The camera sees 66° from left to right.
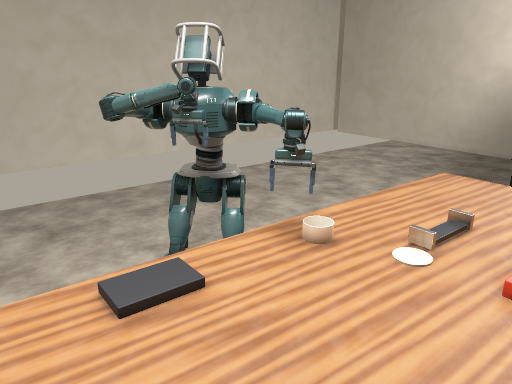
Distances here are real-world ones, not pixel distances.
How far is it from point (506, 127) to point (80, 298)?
7.054 metres

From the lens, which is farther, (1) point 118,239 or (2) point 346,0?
(2) point 346,0

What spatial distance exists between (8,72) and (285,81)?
4791mm

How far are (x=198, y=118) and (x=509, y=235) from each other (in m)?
1.137

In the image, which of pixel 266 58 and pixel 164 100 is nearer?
pixel 164 100

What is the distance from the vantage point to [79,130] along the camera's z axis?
5.738 metres

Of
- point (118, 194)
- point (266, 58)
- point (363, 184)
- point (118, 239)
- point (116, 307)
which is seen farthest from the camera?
point (266, 58)

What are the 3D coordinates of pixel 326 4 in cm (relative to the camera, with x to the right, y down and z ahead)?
(145.0, -385.5, 814.0)

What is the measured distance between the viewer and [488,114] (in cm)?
647.2

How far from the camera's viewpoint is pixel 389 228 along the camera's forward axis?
4.484ft

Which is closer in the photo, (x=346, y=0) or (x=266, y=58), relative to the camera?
(x=266, y=58)

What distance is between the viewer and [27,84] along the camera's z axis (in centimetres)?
520.1

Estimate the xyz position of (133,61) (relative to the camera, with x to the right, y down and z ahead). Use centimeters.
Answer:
(-185.1, -197.2, 598.3)

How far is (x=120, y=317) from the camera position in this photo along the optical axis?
0.862 metres

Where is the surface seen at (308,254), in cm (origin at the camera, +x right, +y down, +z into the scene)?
(15.5, 18.5, 117.2)

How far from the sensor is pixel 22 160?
5375 mm

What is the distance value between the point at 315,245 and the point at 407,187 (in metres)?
0.820

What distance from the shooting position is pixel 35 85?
5260 mm

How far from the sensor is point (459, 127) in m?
6.870

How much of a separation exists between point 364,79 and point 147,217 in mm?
6063

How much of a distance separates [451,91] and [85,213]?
6.192 m

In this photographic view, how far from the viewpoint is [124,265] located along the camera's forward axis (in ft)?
9.423

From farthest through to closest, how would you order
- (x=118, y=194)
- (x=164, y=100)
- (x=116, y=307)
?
(x=118, y=194)
(x=164, y=100)
(x=116, y=307)
